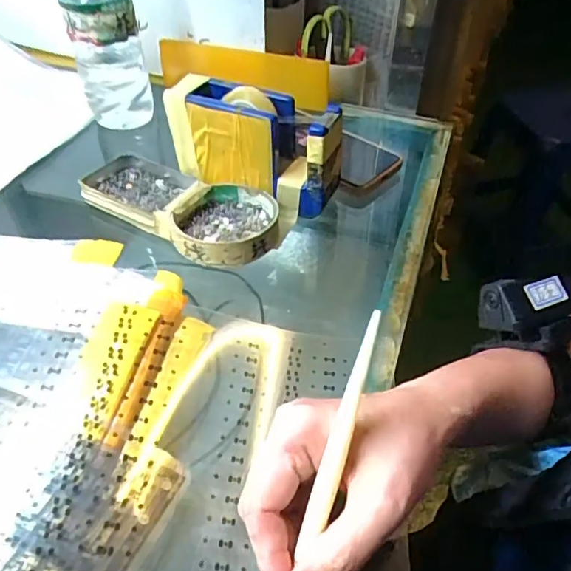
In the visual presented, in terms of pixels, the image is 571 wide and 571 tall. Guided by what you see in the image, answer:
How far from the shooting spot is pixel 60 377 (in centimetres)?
28.2

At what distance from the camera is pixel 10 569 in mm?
217

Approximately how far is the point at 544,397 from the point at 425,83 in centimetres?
45.3

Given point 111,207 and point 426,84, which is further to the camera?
point 426,84

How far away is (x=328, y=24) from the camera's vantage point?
634mm

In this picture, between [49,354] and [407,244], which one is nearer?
[49,354]

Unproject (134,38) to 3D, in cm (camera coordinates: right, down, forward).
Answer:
(-14.1, -23.1, 53.3)

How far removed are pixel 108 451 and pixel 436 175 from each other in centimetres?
39.4

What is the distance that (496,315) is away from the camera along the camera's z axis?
299 millimetres

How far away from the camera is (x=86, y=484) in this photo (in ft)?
0.807

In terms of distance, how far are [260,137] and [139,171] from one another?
5.09 inches

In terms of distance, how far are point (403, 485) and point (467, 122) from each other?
1.264 metres

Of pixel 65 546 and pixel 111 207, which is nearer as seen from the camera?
pixel 65 546

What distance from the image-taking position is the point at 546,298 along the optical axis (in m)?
0.297

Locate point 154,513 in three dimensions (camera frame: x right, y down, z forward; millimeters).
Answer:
(-63, 109, 246)

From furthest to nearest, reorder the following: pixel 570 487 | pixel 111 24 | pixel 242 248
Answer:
pixel 111 24 → pixel 242 248 → pixel 570 487

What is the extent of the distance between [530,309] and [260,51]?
454mm

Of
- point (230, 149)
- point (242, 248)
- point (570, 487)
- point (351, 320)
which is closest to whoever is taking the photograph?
point (570, 487)

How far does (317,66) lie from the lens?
596 millimetres

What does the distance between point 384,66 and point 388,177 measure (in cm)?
23.1

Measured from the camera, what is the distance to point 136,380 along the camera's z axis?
0.289 metres

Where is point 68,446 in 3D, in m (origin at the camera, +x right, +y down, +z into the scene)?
(-0.105, 0.079, 0.256)

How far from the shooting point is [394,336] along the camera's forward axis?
354mm
